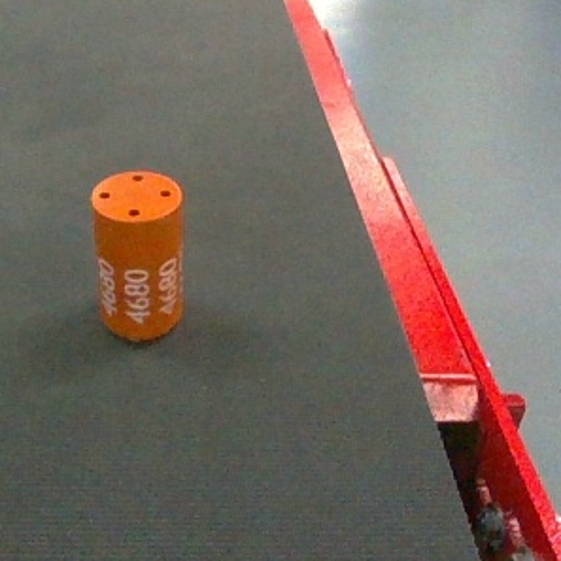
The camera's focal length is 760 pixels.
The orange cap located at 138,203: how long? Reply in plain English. It comes to about 3.4 inches.
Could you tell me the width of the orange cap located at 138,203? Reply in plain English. roughly 1.7 inches
